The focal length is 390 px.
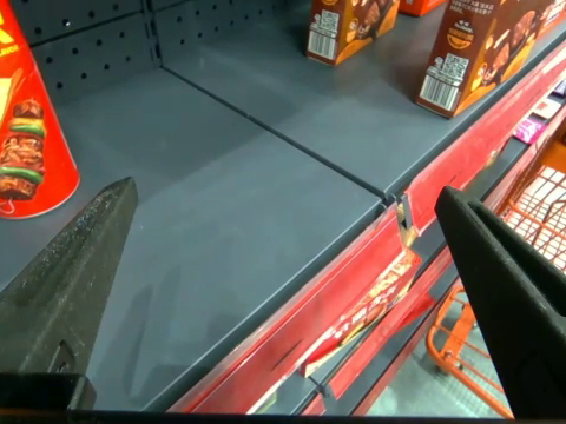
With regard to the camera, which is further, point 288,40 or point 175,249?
point 288,40

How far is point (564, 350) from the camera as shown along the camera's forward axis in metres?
0.075

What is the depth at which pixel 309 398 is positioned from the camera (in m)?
0.545

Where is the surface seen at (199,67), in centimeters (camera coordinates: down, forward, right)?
(-14.4, 38.0, -8.3)

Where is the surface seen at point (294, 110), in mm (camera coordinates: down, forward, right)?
(-90, 345, 9)

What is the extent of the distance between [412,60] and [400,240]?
23.1 centimetres

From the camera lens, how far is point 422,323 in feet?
3.552

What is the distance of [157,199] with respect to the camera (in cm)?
25.8

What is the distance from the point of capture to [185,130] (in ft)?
1.021

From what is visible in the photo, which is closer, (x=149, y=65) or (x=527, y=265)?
(x=527, y=265)

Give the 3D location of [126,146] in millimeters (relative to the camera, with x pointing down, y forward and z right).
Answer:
(-51, 292, -122)

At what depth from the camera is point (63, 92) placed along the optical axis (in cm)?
34.2

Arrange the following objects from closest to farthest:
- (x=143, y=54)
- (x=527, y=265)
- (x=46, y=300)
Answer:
1. (x=46, y=300)
2. (x=527, y=265)
3. (x=143, y=54)

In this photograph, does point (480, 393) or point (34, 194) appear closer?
point (34, 194)

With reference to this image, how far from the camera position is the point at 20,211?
0.239 m

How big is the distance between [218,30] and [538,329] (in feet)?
1.461

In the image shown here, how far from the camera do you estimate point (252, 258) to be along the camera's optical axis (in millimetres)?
234

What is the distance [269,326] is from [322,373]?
41.2cm

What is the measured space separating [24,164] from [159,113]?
0.408ft

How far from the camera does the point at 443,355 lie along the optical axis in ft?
3.465

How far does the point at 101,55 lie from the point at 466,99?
338mm

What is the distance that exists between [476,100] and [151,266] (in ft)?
1.107

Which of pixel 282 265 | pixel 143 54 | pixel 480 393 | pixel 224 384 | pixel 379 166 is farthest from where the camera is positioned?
pixel 480 393
